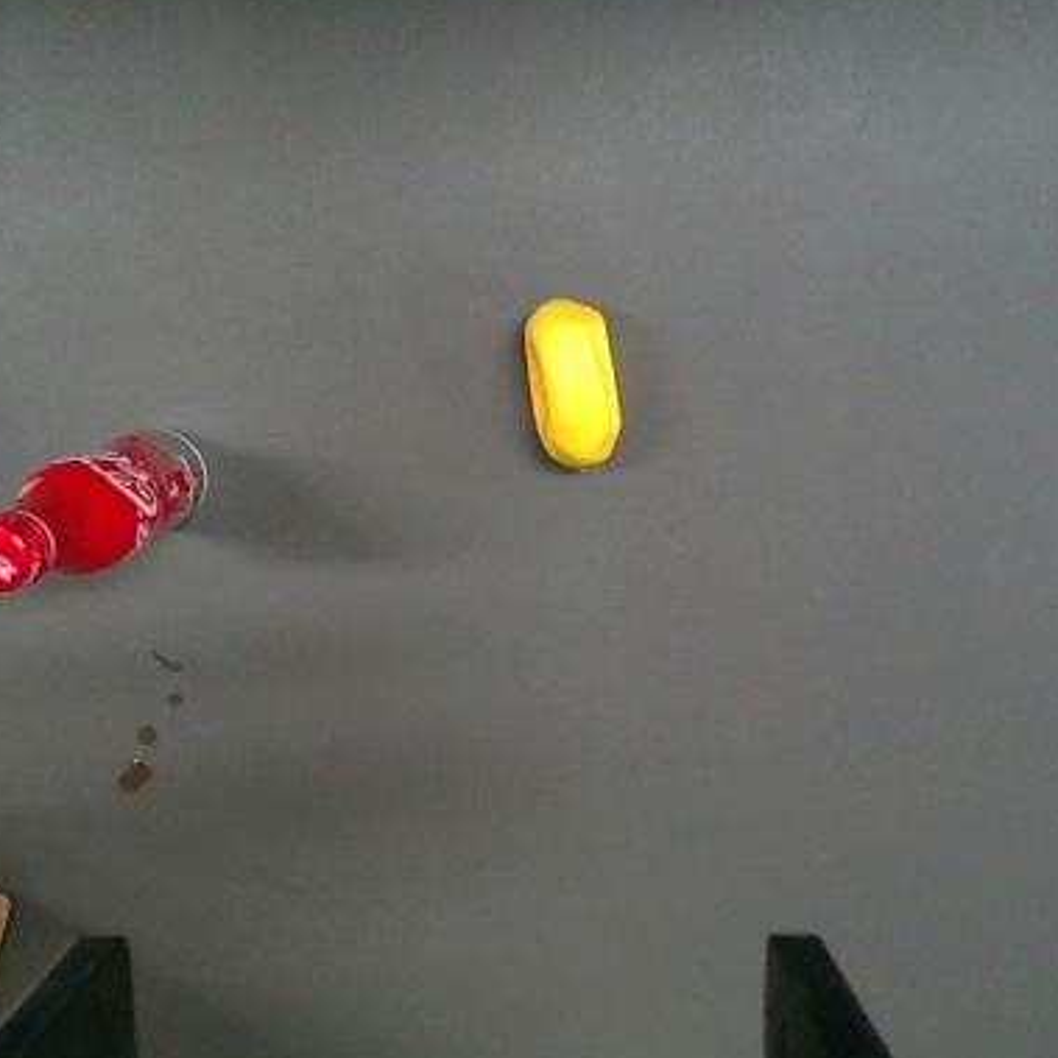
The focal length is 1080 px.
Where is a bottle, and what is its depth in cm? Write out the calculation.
Pixel: (90, 509)
Edge pixels: (62, 458), (103, 568)
Span in pixels = √((103 - 62)² + (568 - 458)²) = 117 px
Physical span ≈ 5.1 cm
Distance from the camera = focal length × physical span / span in pixels = 1080 × 5.1 / 117 = 47.1 cm
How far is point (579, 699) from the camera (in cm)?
60.4
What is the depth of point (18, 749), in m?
0.611
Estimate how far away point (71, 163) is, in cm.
53.2
